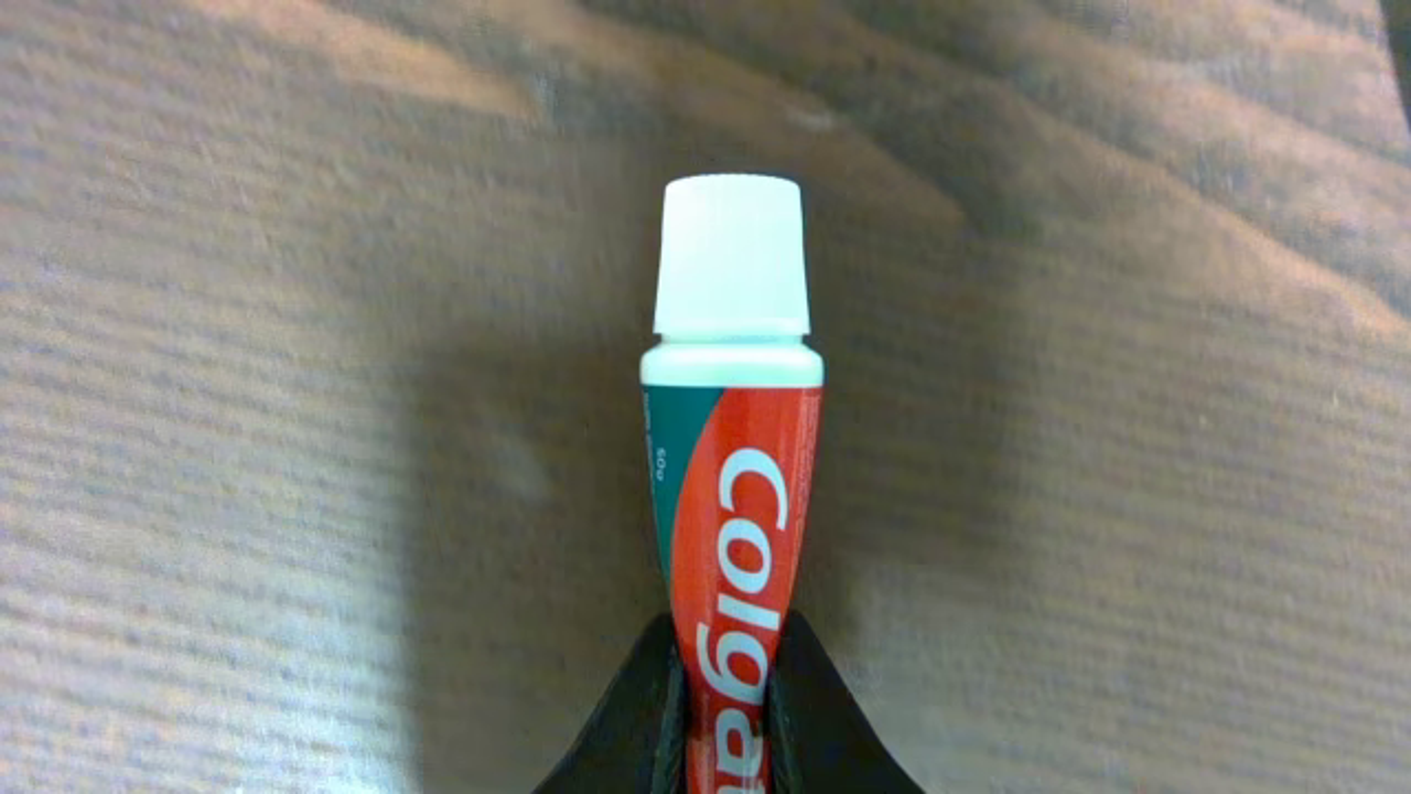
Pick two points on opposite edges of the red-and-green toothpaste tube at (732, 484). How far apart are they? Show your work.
Real size ~ 1.7 cm
Edges: (653, 484), (810, 484)
Size in pixels = 810 - 653 = 157 px
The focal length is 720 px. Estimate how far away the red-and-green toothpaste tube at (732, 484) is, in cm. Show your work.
Distance = focal length * real size / size in pixels = 720 * 1.7 / 157 = 7.8 cm
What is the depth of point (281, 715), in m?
0.10
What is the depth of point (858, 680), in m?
0.10
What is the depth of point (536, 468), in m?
0.10
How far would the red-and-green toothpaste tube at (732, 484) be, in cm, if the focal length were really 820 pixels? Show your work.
Distance = focal length * real size / size in pixels = 820 * 1.7 / 157 = 8.9 cm
